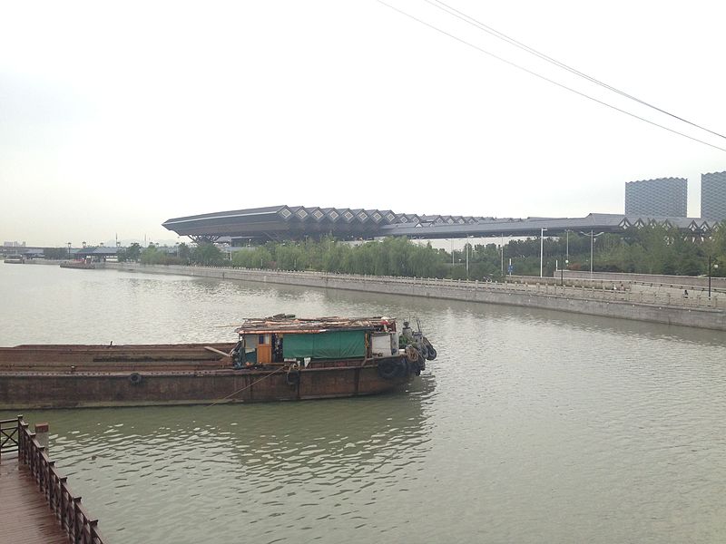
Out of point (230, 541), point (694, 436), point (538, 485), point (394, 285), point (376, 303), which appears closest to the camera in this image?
point (230, 541)

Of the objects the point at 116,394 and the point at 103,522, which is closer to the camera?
the point at 103,522

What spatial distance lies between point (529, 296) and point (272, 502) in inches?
1782

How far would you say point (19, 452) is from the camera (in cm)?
1336

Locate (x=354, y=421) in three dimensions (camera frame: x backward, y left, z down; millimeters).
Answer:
(-20094, 297, 5151)

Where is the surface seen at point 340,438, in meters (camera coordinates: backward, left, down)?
(-18.45, 0.70, 5.28)

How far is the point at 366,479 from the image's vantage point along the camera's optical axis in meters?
15.4

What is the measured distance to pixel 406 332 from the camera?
26.9 m

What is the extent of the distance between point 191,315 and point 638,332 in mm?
35938

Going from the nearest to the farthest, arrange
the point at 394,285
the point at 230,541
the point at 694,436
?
the point at 230,541
the point at 694,436
the point at 394,285

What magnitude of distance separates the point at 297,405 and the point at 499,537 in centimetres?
1052

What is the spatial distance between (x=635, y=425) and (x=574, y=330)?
879 inches

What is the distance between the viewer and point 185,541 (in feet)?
39.8

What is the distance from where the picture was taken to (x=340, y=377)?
22312 mm

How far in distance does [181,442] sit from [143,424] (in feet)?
7.77

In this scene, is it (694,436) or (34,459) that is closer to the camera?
(34,459)

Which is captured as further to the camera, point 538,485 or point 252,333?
point 252,333

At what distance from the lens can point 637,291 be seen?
2093 inches

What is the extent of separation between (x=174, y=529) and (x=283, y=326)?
1119 centimetres

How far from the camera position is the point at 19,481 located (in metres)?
12.0

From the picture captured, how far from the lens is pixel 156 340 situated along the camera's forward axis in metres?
37.2

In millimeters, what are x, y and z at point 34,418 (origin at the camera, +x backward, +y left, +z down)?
(-20141, 11377, 5069)

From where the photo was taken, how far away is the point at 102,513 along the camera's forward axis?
13.3 m
